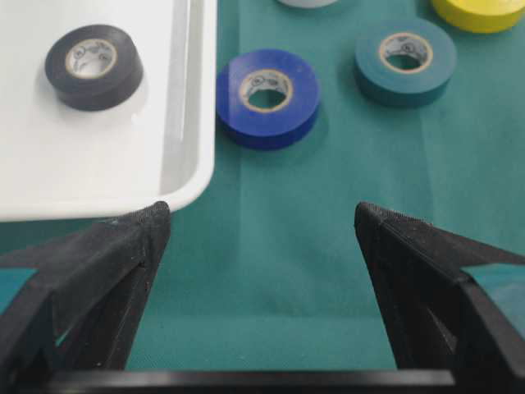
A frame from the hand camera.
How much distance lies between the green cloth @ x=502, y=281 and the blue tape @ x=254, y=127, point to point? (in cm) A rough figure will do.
26 centimetres
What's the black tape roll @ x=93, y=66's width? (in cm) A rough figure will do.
6 centimetres
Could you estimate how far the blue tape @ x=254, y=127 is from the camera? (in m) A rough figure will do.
0.35 metres
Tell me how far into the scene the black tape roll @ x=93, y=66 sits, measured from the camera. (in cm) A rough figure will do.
40 centimetres
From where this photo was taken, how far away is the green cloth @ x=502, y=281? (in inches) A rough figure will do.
4 inches
